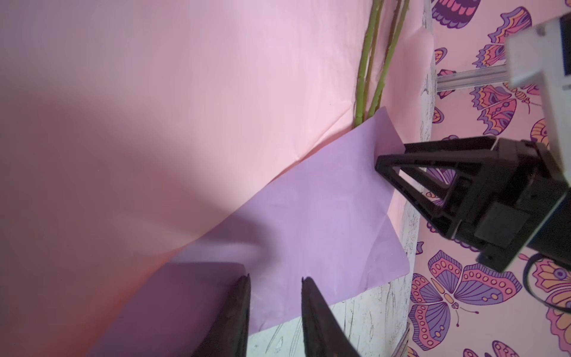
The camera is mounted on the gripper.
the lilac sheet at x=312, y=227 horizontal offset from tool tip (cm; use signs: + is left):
-2.6
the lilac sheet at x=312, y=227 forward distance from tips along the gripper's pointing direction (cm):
4.1
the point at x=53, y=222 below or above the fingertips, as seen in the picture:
above
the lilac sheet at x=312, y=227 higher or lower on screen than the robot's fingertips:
higher
